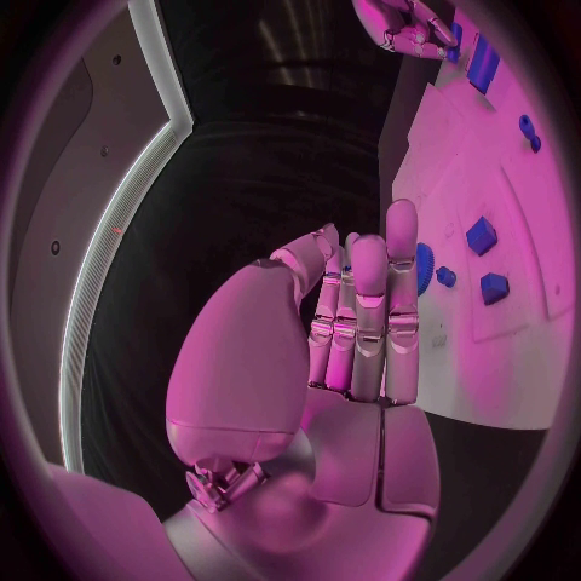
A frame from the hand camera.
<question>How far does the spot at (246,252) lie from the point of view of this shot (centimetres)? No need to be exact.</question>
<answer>70 cm.</answer>
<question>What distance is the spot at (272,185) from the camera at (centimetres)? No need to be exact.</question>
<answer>82 cm.</answer>
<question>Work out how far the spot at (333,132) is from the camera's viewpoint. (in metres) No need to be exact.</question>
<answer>1.00 m.</answer>
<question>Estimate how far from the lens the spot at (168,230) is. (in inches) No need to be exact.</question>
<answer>30 in.</answer>
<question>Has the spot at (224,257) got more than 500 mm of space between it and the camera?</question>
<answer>Yep.</answer>
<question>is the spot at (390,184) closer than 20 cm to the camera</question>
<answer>Nope.</answer>
